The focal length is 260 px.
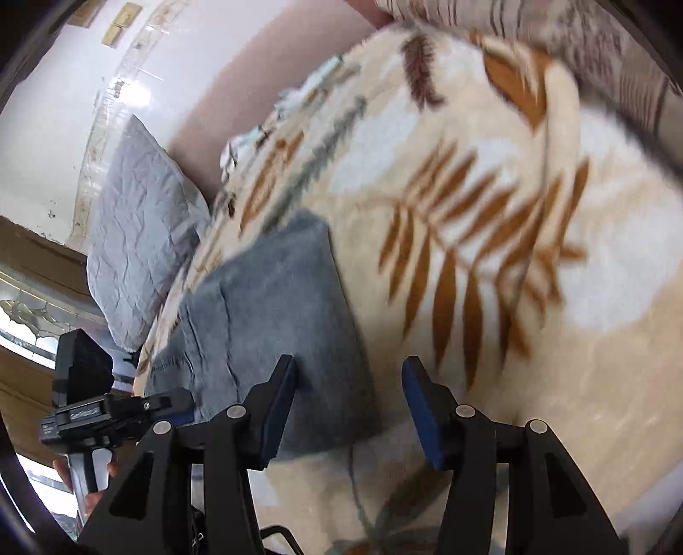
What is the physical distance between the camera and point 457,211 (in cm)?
13.8

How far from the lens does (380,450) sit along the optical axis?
0.125 metres

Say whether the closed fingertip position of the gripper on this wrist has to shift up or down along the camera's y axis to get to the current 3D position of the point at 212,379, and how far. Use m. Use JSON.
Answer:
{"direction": "down", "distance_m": 0.036}

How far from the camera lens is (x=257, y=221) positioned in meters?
0.324

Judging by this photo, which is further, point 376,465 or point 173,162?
point 173,162

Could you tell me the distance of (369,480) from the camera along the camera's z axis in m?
0.121

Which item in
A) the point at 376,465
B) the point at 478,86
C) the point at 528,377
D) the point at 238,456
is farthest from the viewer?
the point at 478,86

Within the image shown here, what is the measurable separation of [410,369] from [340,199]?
0.544 ft

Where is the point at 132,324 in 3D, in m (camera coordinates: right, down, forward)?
(-0.623, 0.093, 0.575)

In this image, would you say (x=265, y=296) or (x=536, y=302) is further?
(x=265, y=296)

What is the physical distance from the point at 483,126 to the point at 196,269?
1.617 feet

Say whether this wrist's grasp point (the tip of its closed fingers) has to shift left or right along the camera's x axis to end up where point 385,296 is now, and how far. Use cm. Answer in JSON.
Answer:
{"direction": "right", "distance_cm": 2.2}

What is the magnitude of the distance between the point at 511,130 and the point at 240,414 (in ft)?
0.677

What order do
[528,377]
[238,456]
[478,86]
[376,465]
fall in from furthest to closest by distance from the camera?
[478,86]
[376,465]
[528,377]
[238,456]

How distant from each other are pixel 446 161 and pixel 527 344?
0.126m

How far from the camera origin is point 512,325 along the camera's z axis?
0.100 m

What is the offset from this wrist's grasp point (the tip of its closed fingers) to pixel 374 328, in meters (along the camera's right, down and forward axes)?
(0.015, -0.015, 0.024)

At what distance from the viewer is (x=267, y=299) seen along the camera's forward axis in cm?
18.2

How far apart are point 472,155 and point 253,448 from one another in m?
0.187

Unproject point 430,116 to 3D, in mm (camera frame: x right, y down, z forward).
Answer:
(70, -147, 175)

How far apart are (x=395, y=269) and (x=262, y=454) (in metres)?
0.124

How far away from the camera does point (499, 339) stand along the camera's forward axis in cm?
10.4

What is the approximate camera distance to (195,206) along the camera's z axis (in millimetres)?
485

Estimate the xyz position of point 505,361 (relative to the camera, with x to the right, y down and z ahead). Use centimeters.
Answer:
(7.0, 3.0, 9.8)

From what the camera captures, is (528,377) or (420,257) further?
(420,257)

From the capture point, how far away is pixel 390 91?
227 mm

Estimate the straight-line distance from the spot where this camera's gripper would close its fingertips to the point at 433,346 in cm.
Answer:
4.4
